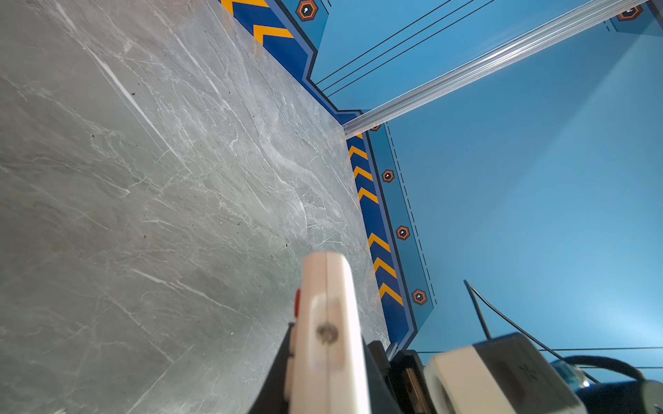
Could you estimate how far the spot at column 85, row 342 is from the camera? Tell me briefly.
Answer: Its depth is about 167 mm.
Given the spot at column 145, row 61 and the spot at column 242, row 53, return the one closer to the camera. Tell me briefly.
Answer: Looks like the spot at column 145, row 61.
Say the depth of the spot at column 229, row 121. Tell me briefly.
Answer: The depth is 354 mm.
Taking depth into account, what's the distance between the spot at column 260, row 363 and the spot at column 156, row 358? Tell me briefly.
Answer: About 127 mm, straight-line.
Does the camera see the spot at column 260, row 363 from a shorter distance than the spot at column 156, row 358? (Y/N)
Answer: N
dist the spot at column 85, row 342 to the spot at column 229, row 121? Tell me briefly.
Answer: I get 282 mm.
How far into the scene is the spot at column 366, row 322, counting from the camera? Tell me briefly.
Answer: That's 600 mm.
